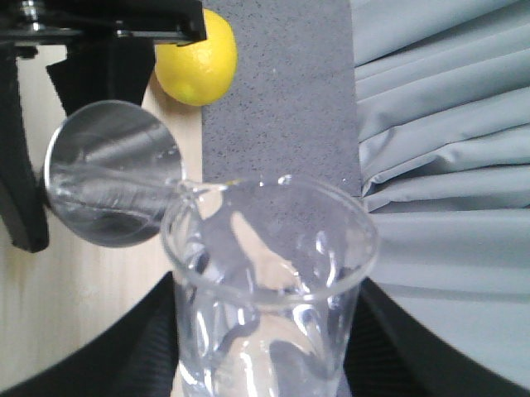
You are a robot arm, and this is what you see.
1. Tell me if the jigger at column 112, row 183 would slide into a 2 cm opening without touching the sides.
No
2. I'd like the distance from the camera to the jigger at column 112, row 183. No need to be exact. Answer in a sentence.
Relative to the camera, the jigger at column 112, row 183 sits at a depth of 14 cm.
